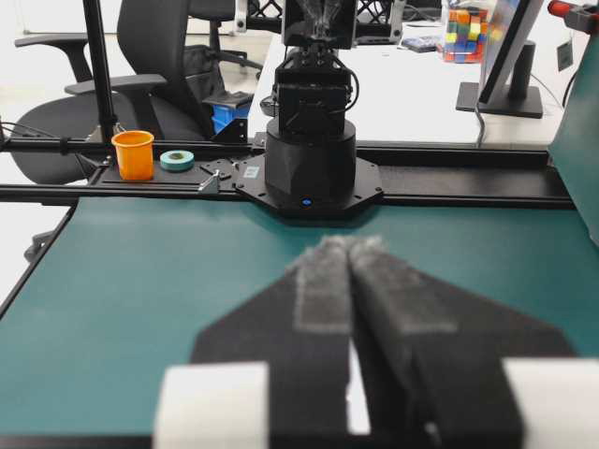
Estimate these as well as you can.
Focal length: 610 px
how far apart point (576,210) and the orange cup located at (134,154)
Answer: Roughly 619 mm.
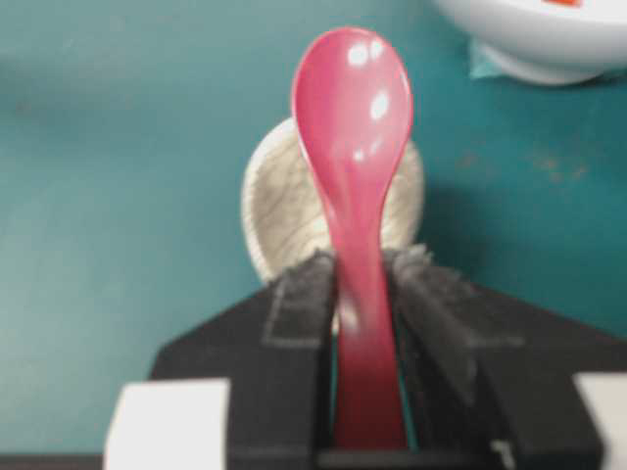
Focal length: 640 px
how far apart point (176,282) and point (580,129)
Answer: Roughly 176 mm.
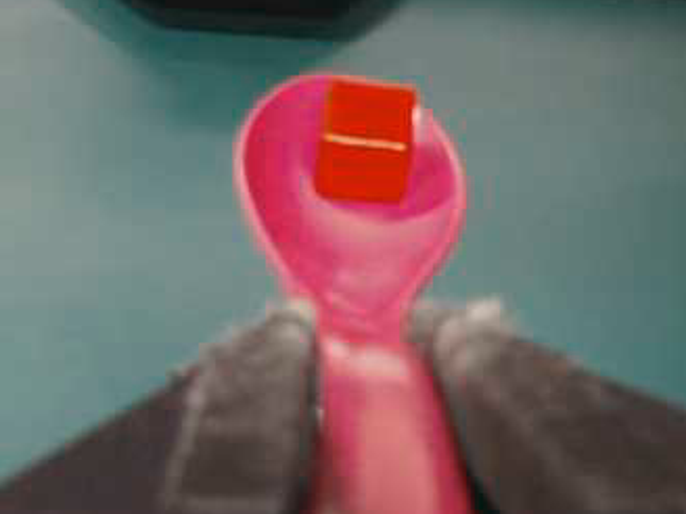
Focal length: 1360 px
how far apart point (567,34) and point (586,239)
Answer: Roughly 157 mm.
